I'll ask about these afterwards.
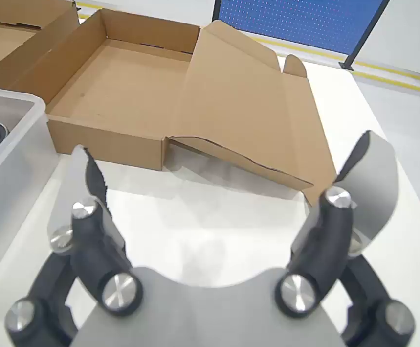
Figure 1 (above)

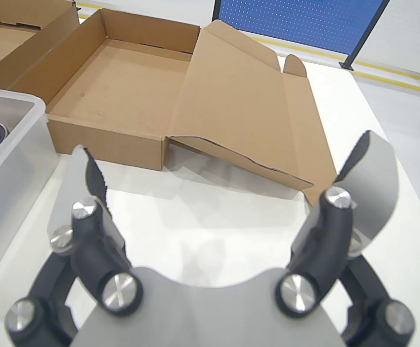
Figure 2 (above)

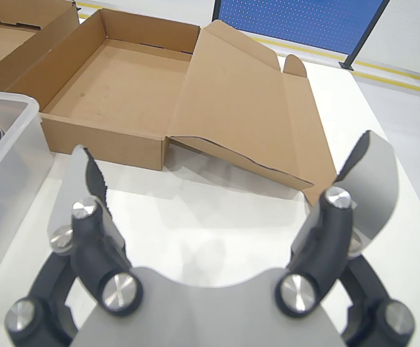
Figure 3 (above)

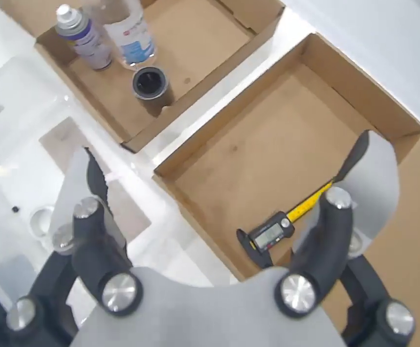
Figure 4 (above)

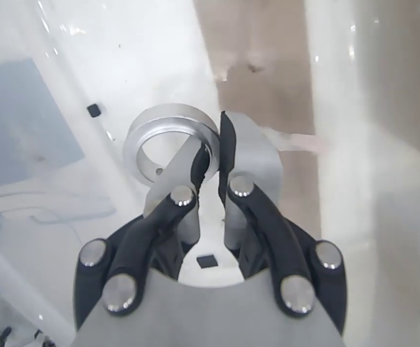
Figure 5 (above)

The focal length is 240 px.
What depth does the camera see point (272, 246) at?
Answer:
7.3 cm
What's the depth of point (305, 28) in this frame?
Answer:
11.4 cm
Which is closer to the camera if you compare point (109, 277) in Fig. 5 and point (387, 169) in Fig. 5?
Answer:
Point (109, 277) in Fig. 5
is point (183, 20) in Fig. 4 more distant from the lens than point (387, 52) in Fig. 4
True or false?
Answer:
False
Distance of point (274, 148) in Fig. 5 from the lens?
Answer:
10.0 cm
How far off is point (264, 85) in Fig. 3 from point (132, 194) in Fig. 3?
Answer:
31.0 cm
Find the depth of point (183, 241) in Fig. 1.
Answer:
27.9 cm
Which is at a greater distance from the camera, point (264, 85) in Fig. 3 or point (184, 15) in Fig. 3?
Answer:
Point (184, 15) in Fig. 3
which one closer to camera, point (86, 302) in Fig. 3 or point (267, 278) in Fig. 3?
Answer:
Point (267, 278) in Fig. 3
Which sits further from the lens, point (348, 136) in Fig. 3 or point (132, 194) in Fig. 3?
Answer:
Point (348, 136) in Fig. 3
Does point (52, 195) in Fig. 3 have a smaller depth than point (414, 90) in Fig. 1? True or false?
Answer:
True
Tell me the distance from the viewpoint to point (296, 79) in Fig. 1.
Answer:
49.5 cm
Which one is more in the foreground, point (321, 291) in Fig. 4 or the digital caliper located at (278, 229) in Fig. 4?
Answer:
Point (321, 291) in Fig. 4
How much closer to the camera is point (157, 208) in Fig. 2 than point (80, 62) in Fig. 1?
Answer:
11.3 cm
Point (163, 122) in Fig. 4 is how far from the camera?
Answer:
33.2 cm
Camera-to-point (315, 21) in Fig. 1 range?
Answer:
199.7 cm
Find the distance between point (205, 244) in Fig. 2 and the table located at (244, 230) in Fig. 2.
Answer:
5.0 cm
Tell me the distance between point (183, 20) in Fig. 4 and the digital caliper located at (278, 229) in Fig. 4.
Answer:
38.0 cm
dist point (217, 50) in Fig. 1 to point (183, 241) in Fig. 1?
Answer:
33.9 cm
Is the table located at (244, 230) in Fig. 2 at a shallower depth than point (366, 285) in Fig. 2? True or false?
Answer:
False
